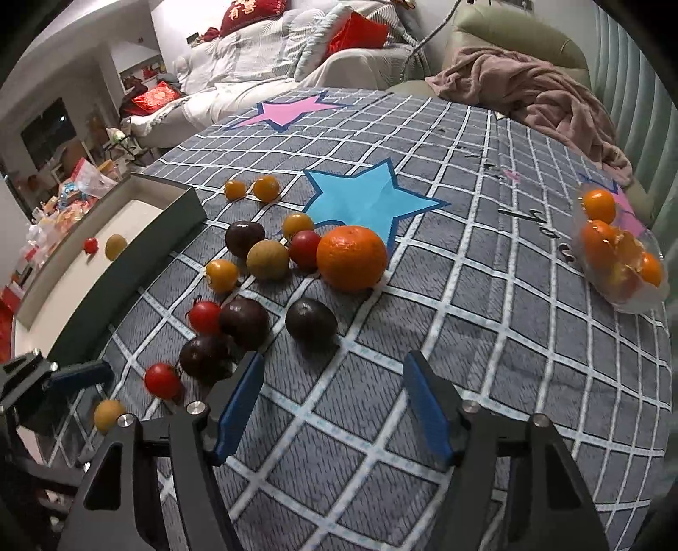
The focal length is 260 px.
Query: I want the one farther from the camera, the surface at column 177, row 246 or the surface at column 290, row 284.
Result: The surface at column 177, row 246
Query: Tell me how far into the scene the surface at column 220, row 83 sits, measured from the camera. Report lengths in cm.
Result: Approximately 134.3 centimetres
Query: does the surface at column 355, row 498 sit further than 20 centimetres away from the lens
Result: No
